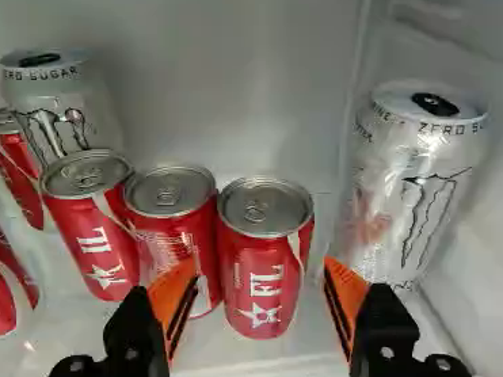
**Question:** Could you tell me how long the red can is in the real world? Use inches.
**Answer:** The estimated length of the red can is 4.2in.

**Question:** narrower than 1in, the red can? Answer yes or no.
**Answer:** No.

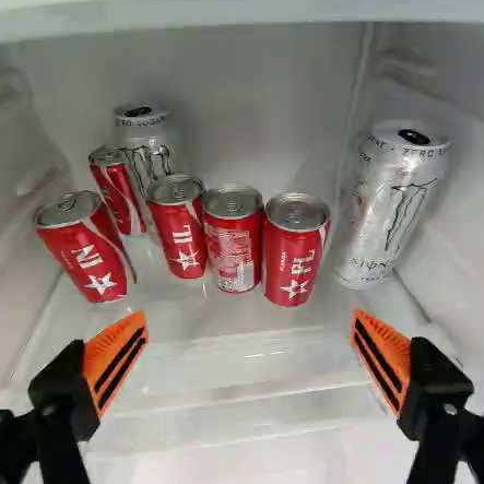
**Question:** Could you tell me how long the tall silver can is in the real world? Use inches.
**Answer:** The estimated length of the tall silver can is 6.0in.

**Question:** narrower than 1.2in, the tall silver can? Answer yes or no.
**Answer:** No.

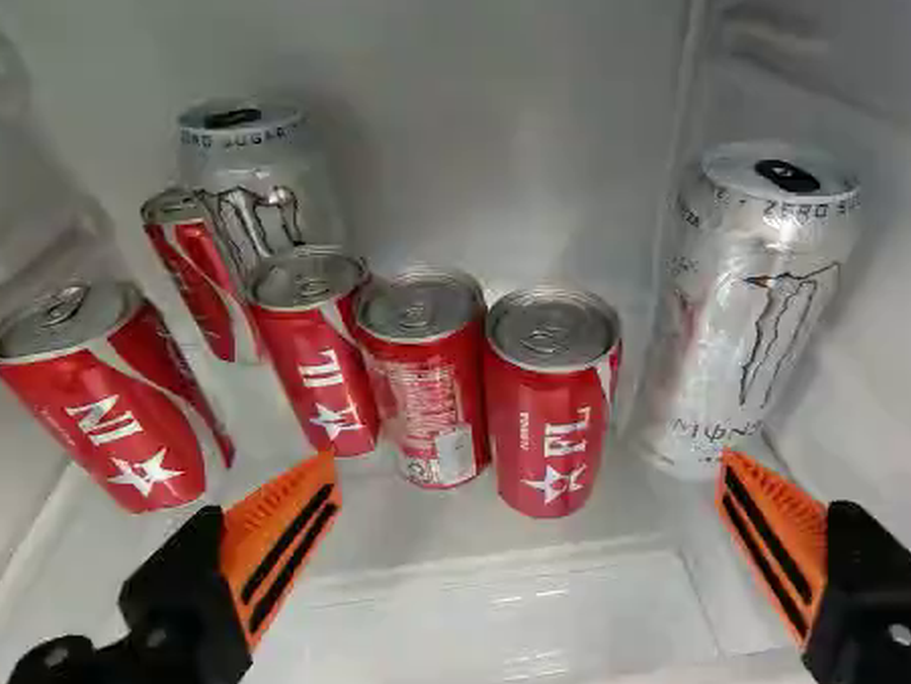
**Question:** narrower than 2.9in, the end red can at [551, 411]? Answer yes or no.
**Answer:** Yes.

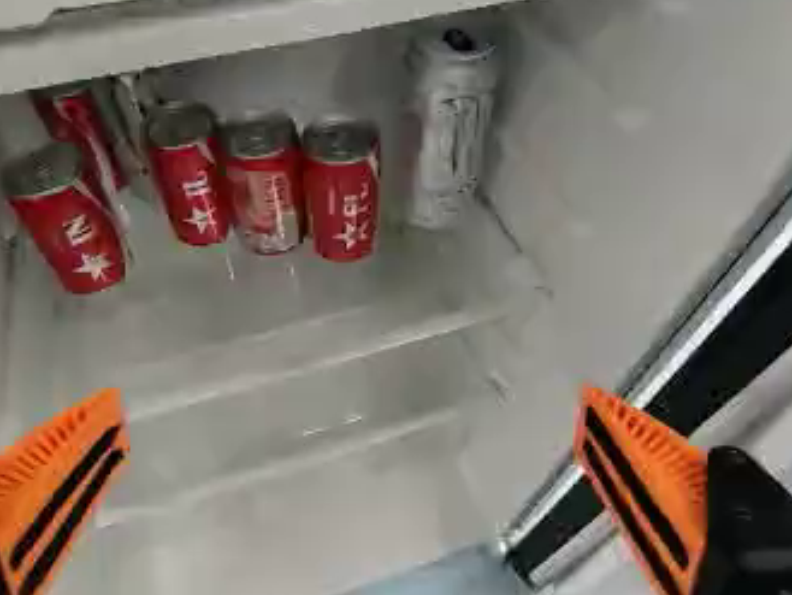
**Question:** narrower than 3in, the pale can at [448, 128]? Answer yes or no.
**Answer:** Yes.

